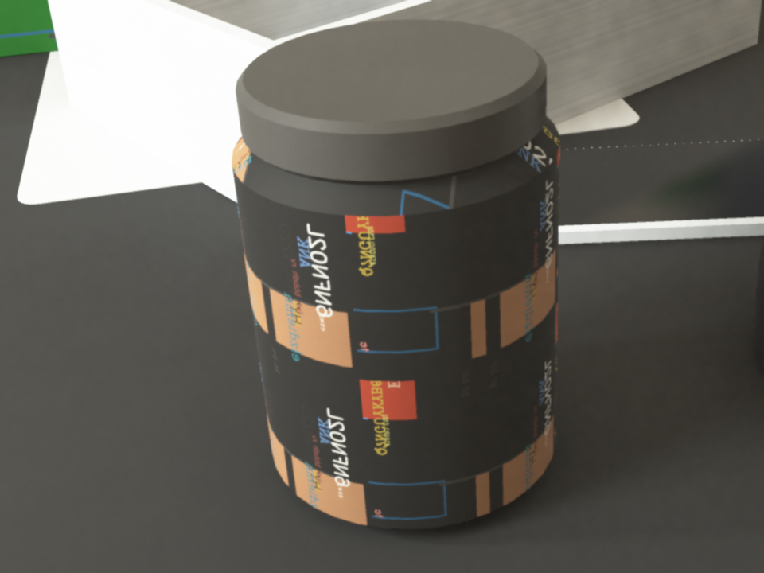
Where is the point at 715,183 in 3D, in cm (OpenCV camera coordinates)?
(13.1, -4.0, 45.6)

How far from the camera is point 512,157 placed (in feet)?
0.869

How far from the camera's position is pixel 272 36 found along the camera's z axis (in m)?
0.652

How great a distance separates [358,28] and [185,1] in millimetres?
331

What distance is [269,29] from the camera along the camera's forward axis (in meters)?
0.649

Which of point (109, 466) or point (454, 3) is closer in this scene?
point (109, 466)

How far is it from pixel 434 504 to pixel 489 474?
1.6 centimetres

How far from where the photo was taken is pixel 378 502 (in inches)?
11.66

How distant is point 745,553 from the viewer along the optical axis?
29.2cm

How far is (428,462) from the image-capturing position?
289 millimetres

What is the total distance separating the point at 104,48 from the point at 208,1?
0.098 metres

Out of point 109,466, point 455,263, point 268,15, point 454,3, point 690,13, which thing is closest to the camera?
point 455,263

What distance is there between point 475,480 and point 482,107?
0.098 m

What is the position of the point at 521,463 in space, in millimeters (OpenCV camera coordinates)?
(36, 46, 303)

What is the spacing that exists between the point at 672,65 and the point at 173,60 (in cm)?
24.7

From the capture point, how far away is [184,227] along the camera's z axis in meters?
0.471

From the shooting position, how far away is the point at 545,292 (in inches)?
11.30

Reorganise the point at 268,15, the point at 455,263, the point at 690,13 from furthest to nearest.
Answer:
the point at 268,15
the point at 690,13
the point at 455,263

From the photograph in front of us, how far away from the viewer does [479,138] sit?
0.254 metres

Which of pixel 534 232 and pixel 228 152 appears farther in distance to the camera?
pixel 228 152

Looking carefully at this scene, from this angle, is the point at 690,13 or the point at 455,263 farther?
the point at 690,13

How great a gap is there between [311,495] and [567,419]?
8.4cm

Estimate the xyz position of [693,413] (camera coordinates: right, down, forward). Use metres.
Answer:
(0.092, 0.037, 0.343)
